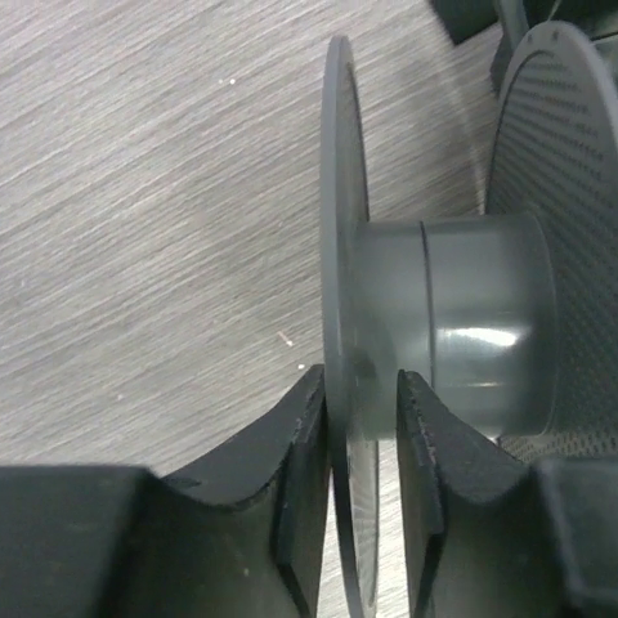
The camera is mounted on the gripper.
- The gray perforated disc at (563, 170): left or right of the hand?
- Right.
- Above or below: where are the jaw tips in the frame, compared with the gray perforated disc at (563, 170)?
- Below.
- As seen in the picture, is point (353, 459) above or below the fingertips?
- Below.
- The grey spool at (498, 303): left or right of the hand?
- Right.
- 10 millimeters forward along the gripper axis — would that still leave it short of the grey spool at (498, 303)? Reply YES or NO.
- YES.
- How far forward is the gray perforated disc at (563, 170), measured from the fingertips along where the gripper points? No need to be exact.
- About 4 centimeters.
